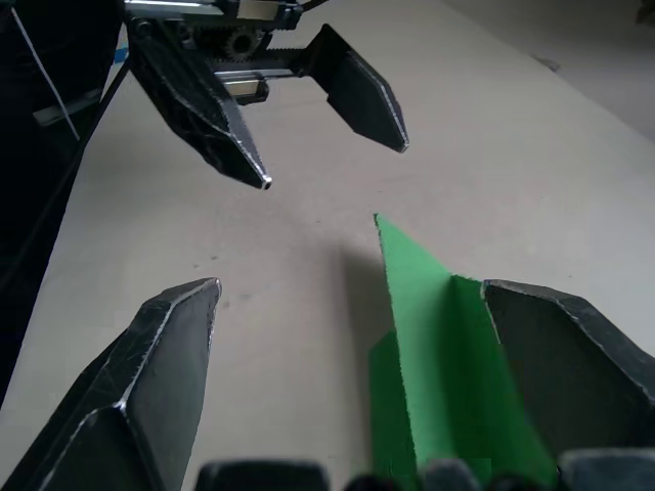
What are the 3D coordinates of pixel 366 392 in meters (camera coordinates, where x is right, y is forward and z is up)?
(0.017, 0.173, -0.065)

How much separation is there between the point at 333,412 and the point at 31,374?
0.437 feet

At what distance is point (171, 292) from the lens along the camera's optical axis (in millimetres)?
86

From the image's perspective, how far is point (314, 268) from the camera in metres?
0.215

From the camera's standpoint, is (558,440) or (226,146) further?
(226,146)

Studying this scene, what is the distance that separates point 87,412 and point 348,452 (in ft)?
0.407

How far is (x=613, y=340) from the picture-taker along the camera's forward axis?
65mm

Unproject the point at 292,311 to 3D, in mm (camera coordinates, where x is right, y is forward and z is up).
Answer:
(-18, 200, -34)

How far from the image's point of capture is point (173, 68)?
133 millimetres

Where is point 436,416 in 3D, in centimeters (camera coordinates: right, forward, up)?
(3.7, 13.7, -6.0)

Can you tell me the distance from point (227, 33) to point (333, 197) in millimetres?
112

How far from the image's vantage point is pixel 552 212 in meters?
0.223

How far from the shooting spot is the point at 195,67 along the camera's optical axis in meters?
0.132

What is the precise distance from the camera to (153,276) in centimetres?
20.6

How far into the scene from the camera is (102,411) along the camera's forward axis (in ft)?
0.186

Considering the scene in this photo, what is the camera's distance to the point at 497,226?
22.2 cm

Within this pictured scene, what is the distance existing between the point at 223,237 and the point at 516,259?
0.157 meters

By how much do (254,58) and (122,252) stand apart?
0.125 m

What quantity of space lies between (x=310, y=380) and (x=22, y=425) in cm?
11.7

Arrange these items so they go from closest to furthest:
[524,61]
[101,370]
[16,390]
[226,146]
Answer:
[101,370] < [226,146] < [16,390] < [524,61]

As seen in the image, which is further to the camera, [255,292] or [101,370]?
[255,292]

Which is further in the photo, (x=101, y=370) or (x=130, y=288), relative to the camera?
(x=130, y=288)

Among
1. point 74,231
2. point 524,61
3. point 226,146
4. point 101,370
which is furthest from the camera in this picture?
point 524,61
